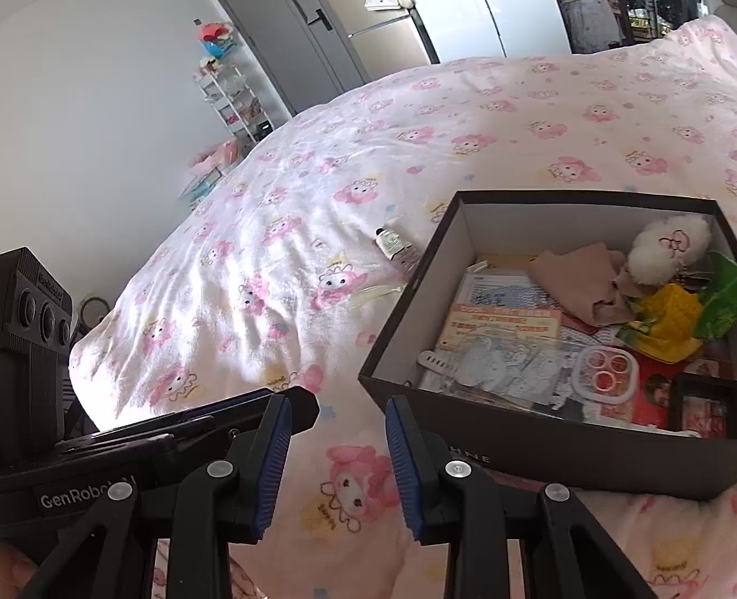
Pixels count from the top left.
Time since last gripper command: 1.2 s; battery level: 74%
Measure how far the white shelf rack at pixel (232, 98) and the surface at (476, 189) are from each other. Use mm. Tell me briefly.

Close to 2395mm.

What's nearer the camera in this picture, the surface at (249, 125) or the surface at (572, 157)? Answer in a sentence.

The surface at (572, 157) is nearer the lens.

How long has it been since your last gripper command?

1.2 s

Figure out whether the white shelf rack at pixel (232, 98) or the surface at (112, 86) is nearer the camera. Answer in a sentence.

The surface at (112, 86) is nearer.

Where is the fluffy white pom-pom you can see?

In the open box

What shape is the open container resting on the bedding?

It is a rectangular box with low, straight sides.

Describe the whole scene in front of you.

A dark-edged open box full of assorted small items sits on bedding printed with pink cartoon characters. Black gripper jaws with blue inner faces reach in from the bottom of the view. Behind the bed are a pale wall, a grey door and a small shelf rack.

